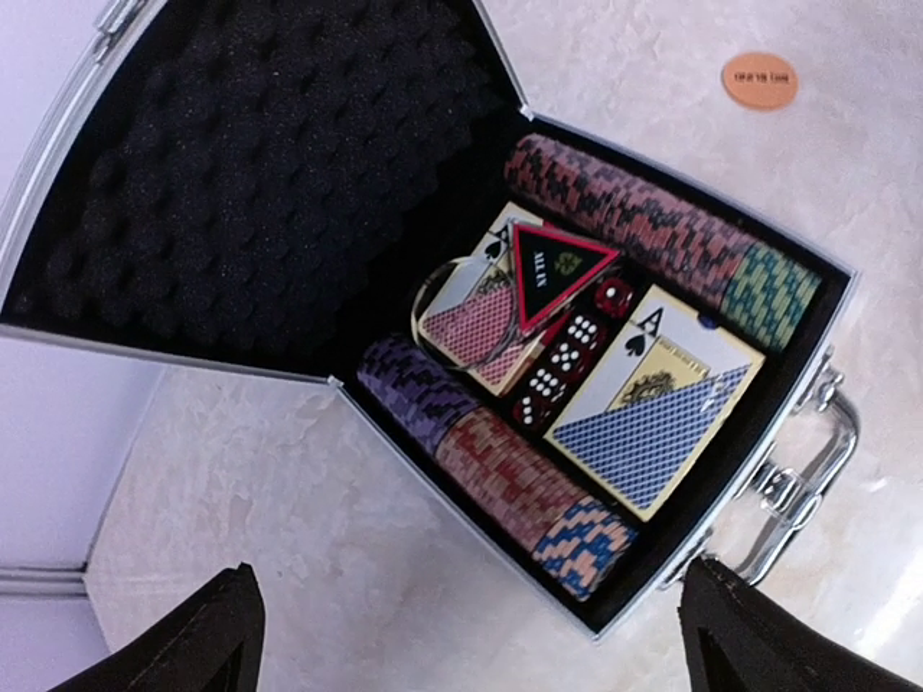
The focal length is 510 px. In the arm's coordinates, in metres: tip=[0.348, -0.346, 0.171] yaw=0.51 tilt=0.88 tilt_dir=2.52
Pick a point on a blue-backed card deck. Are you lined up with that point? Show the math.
Blue-backed card deck: pixel (665, 385)
Spot straight below the gripper: (603, 546)
Gap right in the picture: about 0.030 m
Gap up in the picture: about 0.068 m
Picture right, in the arm's axes = (cos(yaw), sin(yaw)) = (cos(0.51), sin(0.51)) = (0.873, 0.488)
Picture up, in the arm's axes = (-sin(yaw), cos(yaw)) = (-0.488, 0.873)
Move = gap right * picture right + gap up * picture up = 0.030 * (0.873, 0.488) + 0.068 * (-0.488, 0.873) = (-0.007, 0.074) m
Target = tip + move = (0.348, -0.346) + (-0.007, 0.074) = (0.341, -0.272) m
Distance to move = sqrt((-0.007)^2 + 0.074^2) = 0.074 m
Lined up (within 0.02 m)? 0.074 >= 0.02, so no
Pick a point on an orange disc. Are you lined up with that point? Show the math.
Orange disc: pixel (760, 80)
Spot straight below the gripper: (603, 546)
Gap right in the picture: about 0.128 m
Gap up in the picture: about 0.248 m
Picture right, in the arm's axes = (cos(yaw), sin(yaw)) = (cos(0.51), sin(0.51)) = (0.873, 0.488)
Picture up, in the arm's axes = (-sin(yaw), cos(yaw)) = (-0.488, 0.873)
Move = gap right * picture right + gap up * picture up = 0.128 * (0.873, 0.488) + 0.248 * (-0.488, 0.873) = (-0.009, 0.279) m
Target = tip + move = (0.348, -0.346) + (-0.009, 0.279) = (0.339, -0.067) m
Distance to move = sqrt((-0.009)^2 + 0.279^2) = 0.279 m
Lined up (within 0.02 m)? 0.279 >= 0.02, so no
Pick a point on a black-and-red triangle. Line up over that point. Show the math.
Black-and-red triangle: pixel (555, 263)
Spot straight below the gripper: (603, 546)
Gap right in the picture: about -0.013 m
Gap up in the picture: about 0.134 m
Picture right, in the arm's axes = (cos(yaw), sin(yaw)) = (cos(0.51), sin(0.51)) = (0.873, 0.488)
Picture up, in the arm's axes = (-sin(yaw), cos(yaw)) = (-0.488, 0.873)
Move = gap right * picture right + gap up * picture up = -0.013 * (0.873, 0.488) + 0.134 * (-0.488, 0.873) = (-0.077, 0.111) m
Target = tip + move = (0.348, -0.346) + (-0.077, 0.111) = (0.271, -0.235) m
Distance to move = sqrt((-0.077)^2 + 0.111^2) = 0.135 m
Lined up before moving (within 0.02 m)? 0.135 >= 0.02, so no
